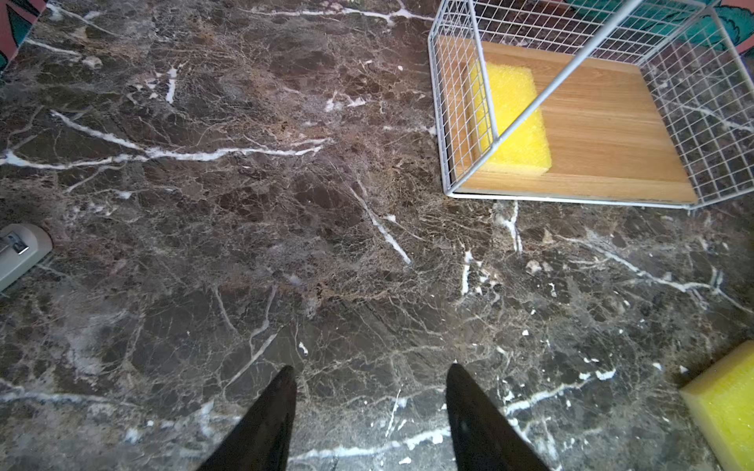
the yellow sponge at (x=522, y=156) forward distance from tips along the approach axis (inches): 7.5
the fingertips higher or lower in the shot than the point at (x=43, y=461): higher
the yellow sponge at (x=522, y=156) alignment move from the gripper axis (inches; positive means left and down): -5.9, -1.2
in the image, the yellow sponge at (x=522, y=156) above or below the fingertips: above
